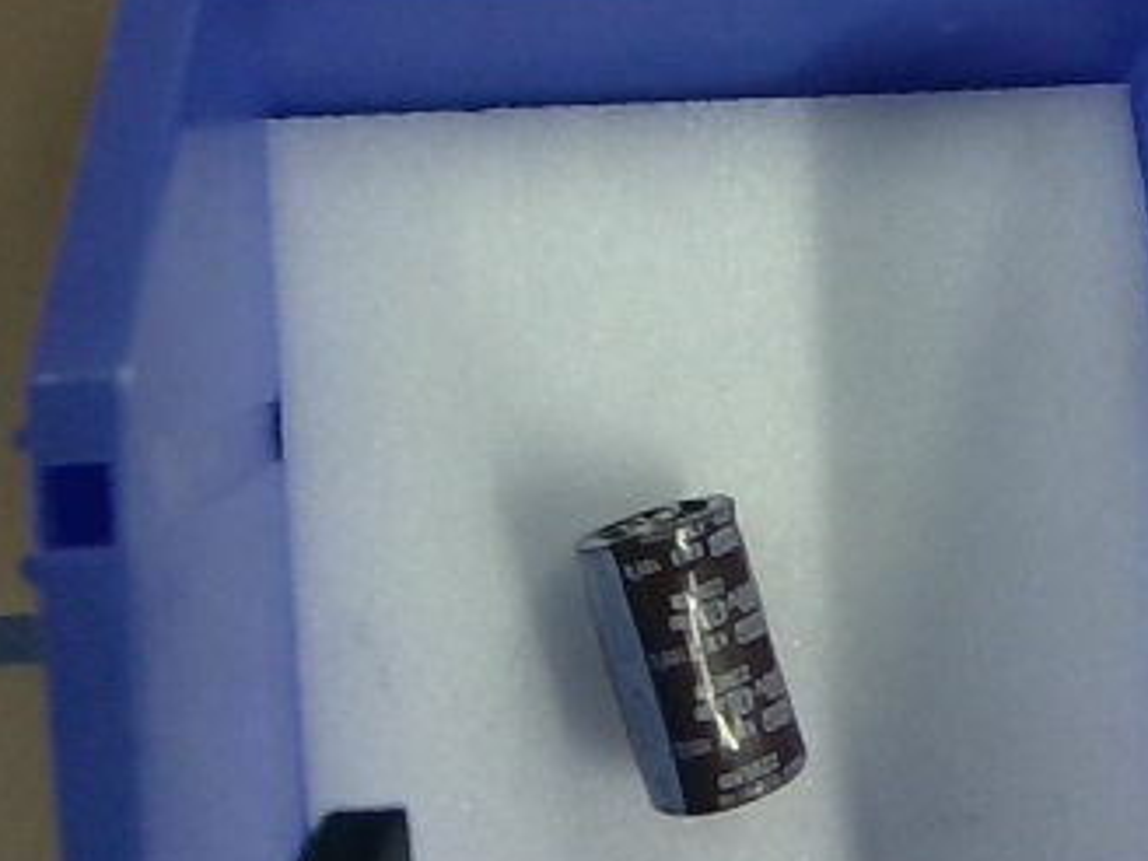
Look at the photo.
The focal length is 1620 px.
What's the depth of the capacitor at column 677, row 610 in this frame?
approx. 286 millimeters
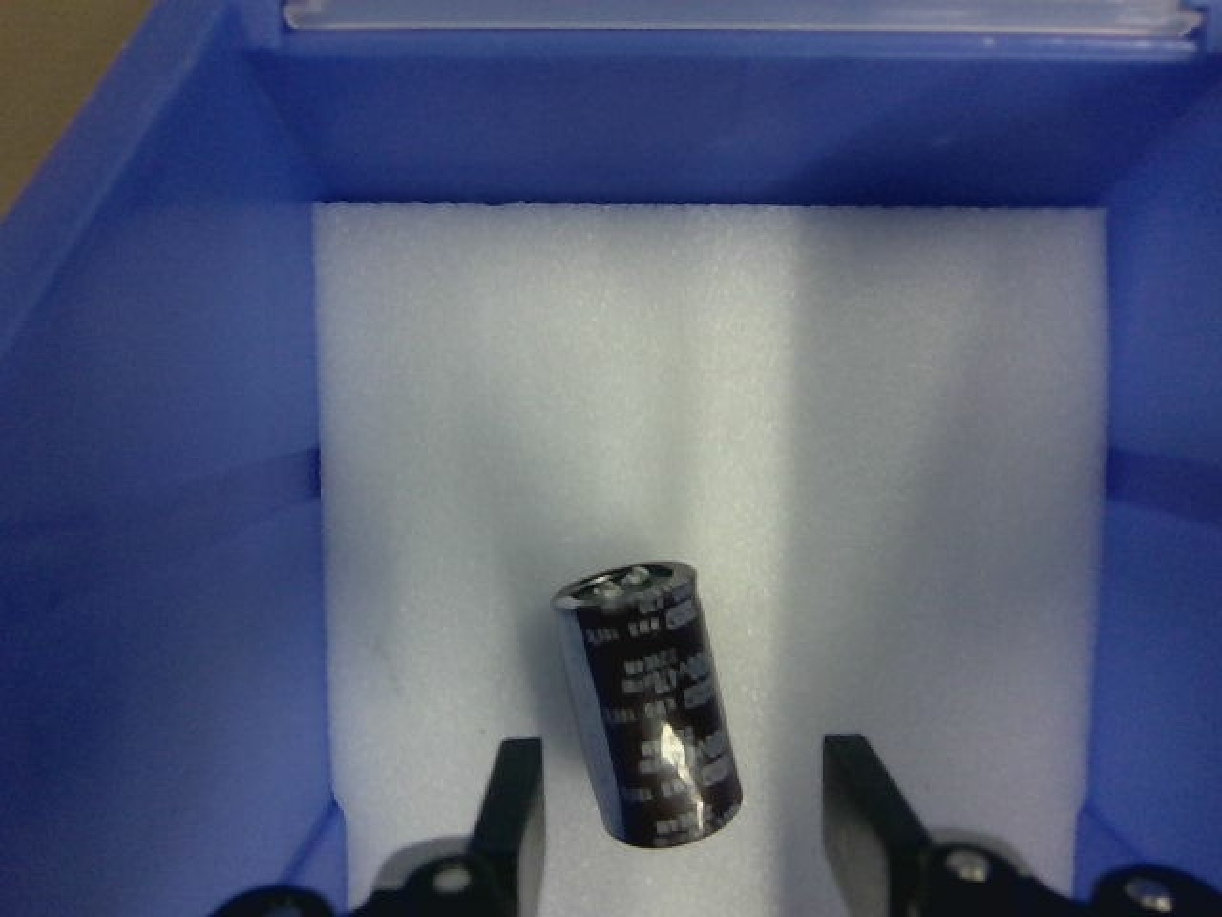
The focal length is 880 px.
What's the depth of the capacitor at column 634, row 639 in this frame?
approx. 172 millimeters
